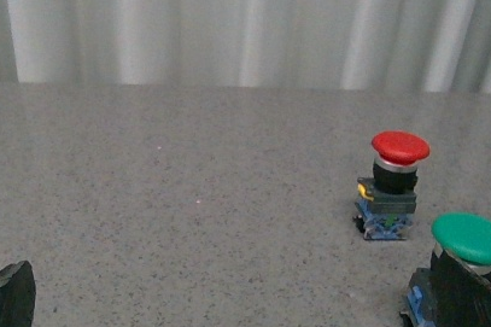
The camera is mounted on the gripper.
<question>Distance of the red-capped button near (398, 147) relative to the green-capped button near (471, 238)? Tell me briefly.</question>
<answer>Straight line: 4.0in.</answer>
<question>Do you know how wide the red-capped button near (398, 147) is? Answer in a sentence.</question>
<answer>My estimate is 1.5in.</answer>
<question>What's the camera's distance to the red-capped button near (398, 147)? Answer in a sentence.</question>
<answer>The depth is 13.0in.</answer>
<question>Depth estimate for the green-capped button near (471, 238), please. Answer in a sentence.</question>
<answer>That's 9.5in.</answer>
